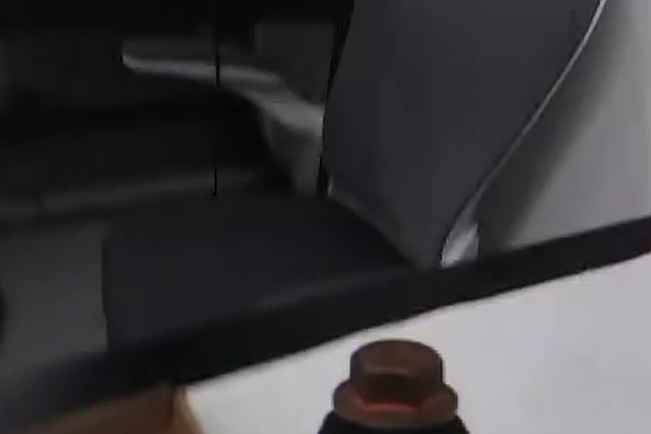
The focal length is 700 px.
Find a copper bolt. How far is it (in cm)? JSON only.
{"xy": [395, 390], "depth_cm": 10.4}
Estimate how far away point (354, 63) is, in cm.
112.0
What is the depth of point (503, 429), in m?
0.549
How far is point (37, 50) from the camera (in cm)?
236.9
